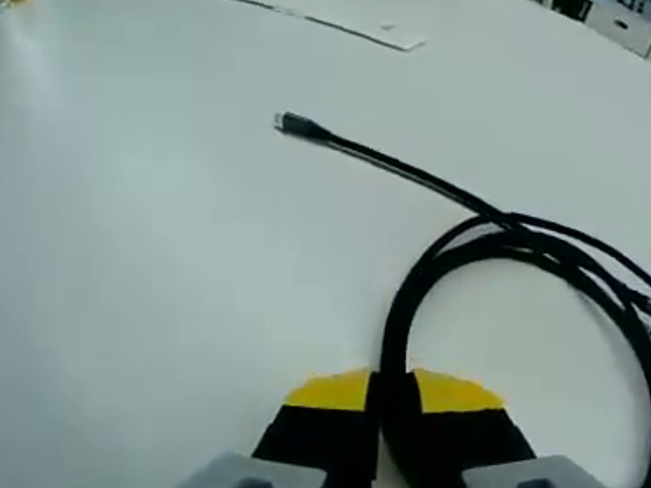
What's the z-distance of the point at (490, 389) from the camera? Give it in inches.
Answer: 5.0 inches
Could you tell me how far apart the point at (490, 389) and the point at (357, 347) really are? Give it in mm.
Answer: 55 millimeters
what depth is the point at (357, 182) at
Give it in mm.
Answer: 193 millimeters
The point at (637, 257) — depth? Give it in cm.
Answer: 16.9 centimeters
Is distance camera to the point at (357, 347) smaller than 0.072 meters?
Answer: no
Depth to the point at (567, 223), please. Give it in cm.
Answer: 18.4 centimeters
